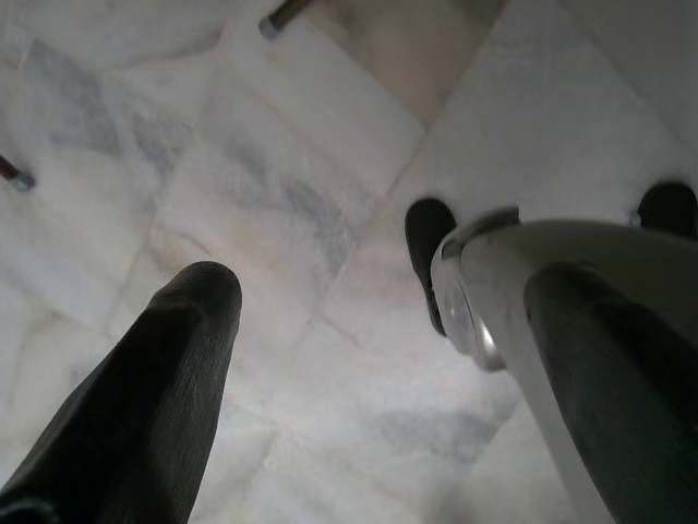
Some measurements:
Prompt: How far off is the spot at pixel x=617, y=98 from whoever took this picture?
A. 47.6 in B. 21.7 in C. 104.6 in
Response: B.

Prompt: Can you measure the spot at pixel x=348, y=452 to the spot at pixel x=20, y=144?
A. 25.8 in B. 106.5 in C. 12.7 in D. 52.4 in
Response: A.

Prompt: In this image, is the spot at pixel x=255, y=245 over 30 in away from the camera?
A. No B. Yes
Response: A.

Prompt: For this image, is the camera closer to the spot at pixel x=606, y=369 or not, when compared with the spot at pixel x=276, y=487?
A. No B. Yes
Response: B.

